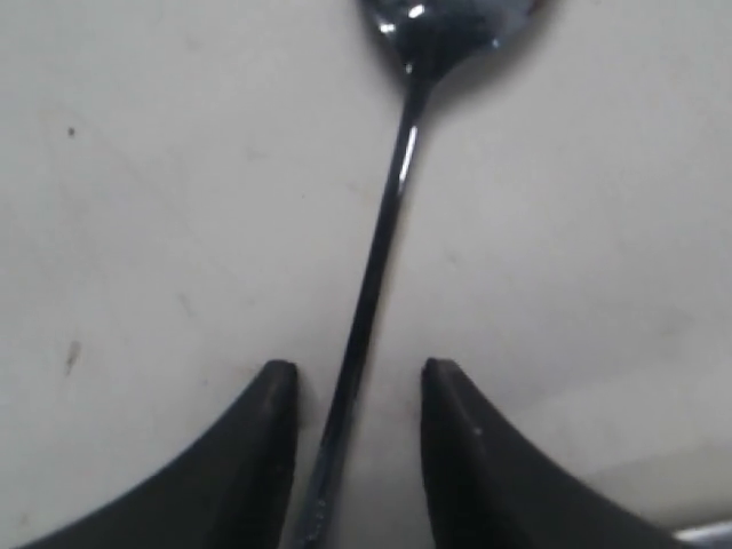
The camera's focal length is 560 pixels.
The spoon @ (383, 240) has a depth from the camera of 11 centimeters.
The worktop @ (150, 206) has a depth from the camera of 11 centimeters.
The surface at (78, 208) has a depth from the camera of 11 centimeters.
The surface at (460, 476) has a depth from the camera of 9 centimeters.
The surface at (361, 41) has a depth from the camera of 10 centimeters.
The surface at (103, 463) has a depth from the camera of 13 centimeters.
